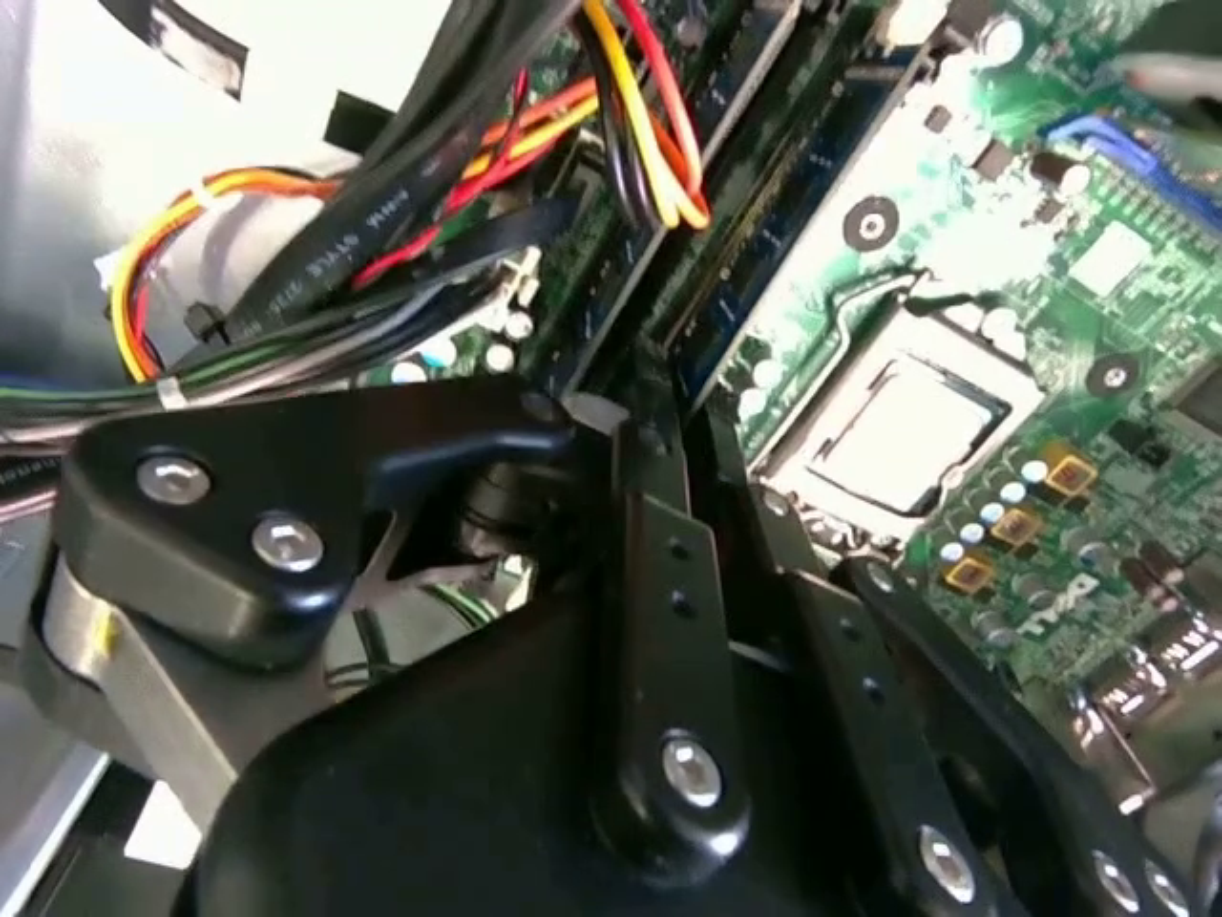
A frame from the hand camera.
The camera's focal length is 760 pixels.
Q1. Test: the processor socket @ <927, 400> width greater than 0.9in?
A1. yes

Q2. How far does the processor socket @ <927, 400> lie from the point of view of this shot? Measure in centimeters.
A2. 17.5cm

